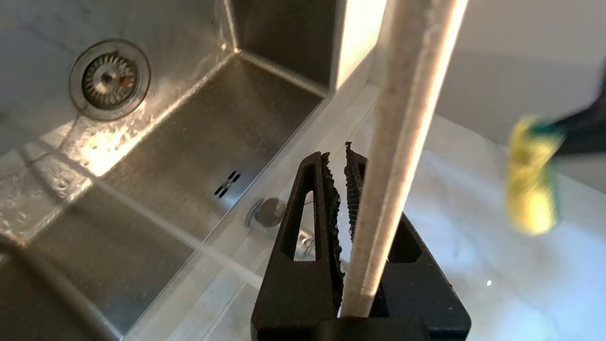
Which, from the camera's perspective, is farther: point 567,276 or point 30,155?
point 567,276

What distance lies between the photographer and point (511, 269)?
0.54 m

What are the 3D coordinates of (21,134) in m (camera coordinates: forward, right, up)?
(0.375, -0.326, 0.041)

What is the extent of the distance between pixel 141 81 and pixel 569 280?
0.76 metres

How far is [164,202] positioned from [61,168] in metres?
0.14

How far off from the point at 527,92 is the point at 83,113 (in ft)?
2.29

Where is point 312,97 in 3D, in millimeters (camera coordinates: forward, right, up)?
(587, 16, 131)

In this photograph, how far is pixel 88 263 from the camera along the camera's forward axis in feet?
1.42

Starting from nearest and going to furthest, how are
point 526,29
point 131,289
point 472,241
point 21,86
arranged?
point 21,86 → point 131,289 → point 526,29 → point 472,241

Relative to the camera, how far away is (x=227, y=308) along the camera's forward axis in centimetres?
50.0

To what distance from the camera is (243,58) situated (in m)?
0.62

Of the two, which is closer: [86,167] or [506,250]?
[86,167]

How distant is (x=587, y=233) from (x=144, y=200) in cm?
75.1

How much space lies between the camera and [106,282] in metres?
0.42

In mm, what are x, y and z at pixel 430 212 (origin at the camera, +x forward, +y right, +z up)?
(591, 232, -77)

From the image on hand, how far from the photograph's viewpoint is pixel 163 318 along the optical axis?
429 millimetres

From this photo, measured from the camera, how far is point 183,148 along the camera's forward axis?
1.720ft

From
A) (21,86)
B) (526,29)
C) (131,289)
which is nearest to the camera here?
(21,86)

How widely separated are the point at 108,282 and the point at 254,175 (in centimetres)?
24.3

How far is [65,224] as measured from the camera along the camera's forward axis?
453 mm

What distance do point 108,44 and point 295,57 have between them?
0.933ft

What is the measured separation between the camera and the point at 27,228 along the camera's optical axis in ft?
1.41

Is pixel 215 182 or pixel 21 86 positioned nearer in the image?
pixel 21 86
